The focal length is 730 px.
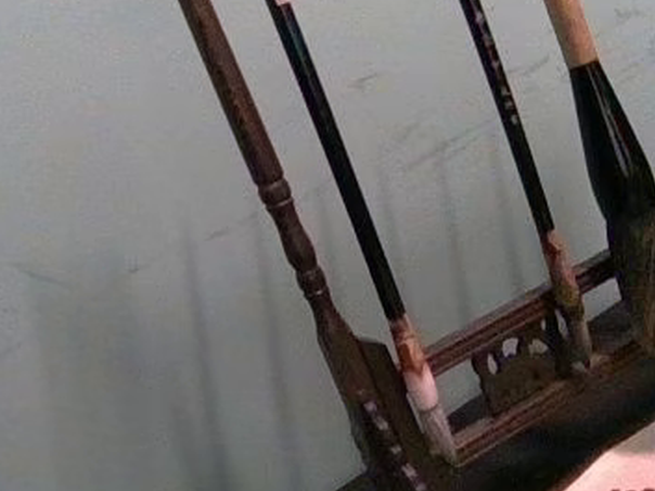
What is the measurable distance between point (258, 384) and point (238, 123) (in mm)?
187

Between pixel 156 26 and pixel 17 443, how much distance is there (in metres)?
0.21

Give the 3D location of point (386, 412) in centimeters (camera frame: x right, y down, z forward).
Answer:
(2.0, 5.9, 26.2)

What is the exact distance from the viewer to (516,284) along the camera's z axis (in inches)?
18.09

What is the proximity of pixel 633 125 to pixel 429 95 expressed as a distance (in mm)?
147

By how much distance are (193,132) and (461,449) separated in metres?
0.20

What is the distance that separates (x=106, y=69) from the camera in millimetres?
348

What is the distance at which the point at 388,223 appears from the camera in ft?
1.39

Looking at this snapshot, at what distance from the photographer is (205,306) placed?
373 millimetres

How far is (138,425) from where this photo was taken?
1.191ft

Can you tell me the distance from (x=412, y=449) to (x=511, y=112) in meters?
0.14

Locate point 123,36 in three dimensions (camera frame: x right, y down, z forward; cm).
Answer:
(-10.0, -10.3, 34.9)

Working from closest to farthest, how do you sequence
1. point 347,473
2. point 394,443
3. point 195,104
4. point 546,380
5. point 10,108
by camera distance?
point 394,443
point 546,380
point 10,108
point 195,104
point 347,473

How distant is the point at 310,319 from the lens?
1.294ft

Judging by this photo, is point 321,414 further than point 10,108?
Yes

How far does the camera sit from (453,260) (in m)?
0.44

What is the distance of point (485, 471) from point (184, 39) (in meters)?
0.24

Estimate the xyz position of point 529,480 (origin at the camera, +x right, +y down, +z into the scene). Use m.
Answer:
(0.077, 0.091, 0.290)

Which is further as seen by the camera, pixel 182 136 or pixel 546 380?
pixel 182 136

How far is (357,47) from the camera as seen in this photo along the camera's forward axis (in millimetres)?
400

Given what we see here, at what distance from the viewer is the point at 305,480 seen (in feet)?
1.31

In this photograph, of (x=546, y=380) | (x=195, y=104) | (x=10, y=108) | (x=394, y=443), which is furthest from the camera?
(x=195, y=104)
